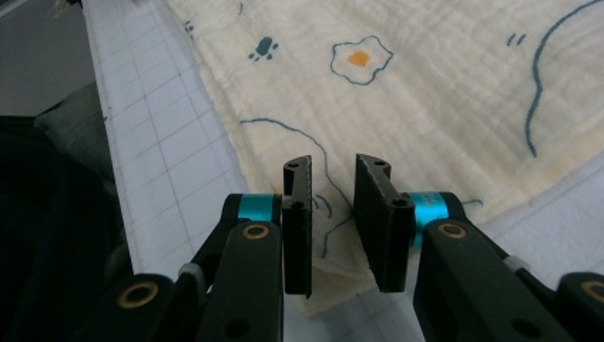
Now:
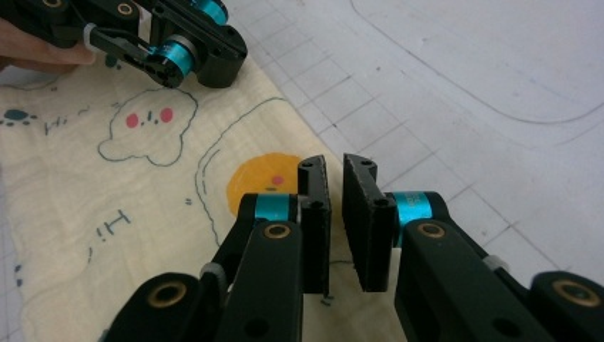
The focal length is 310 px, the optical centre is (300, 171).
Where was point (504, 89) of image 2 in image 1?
out of view
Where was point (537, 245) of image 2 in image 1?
out of view
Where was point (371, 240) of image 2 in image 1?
on the gripper
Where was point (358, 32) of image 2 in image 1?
out of view
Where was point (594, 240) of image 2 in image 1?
out of view
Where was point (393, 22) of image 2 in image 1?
out of view
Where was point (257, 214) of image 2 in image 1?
on the gripper
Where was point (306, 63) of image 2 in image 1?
out of view
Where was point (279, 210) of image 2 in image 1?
on the gripper
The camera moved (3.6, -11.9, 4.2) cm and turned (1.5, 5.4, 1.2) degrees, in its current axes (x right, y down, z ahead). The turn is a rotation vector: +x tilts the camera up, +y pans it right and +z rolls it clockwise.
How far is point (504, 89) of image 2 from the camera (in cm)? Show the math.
Match in image 1: out of view, so can't triangulate
Depth ≈ 13.6 cm
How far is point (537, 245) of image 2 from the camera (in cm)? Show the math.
Match in image 1: out of view, so can't triangulate
Depth ≈ 10.6 cm
